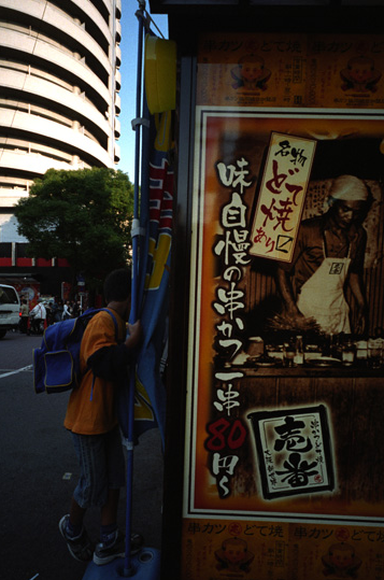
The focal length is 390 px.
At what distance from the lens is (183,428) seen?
1.96 metres

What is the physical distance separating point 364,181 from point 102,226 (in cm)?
2501

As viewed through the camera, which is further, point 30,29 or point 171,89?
point 30,29

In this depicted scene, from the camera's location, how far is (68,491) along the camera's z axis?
3697 mm

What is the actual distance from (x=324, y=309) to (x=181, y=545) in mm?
1379

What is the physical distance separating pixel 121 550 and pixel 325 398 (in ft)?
6.45

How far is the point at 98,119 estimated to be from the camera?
39870 millimetres

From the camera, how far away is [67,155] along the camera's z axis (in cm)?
3690

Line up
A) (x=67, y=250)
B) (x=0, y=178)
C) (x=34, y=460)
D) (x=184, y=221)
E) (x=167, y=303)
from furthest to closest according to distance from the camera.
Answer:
(x=0, y=178) > (x=67, y=250) > (x=34, y=460) > (x=167, y=303) > (x=184, y=221)

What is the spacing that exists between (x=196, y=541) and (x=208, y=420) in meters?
0.61

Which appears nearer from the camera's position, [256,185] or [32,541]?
[256,185]

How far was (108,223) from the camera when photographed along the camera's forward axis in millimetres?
26629

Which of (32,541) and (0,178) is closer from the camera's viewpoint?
(32,541)

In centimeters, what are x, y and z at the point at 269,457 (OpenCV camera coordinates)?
(39, 85, 197)

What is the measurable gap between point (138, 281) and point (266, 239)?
79 centimetres

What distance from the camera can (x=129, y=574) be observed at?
7.54 ft

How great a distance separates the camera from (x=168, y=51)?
2.08 m

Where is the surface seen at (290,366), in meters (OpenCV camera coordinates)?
(0.50, 0.38, 1.96)

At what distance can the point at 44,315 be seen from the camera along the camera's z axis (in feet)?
59.7

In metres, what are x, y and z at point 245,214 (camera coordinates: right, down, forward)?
(0.27, -0.38, 1.99)

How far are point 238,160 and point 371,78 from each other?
77cm

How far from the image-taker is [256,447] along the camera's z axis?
1.96m

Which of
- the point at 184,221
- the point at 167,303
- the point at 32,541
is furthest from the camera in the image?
the point at 32,541
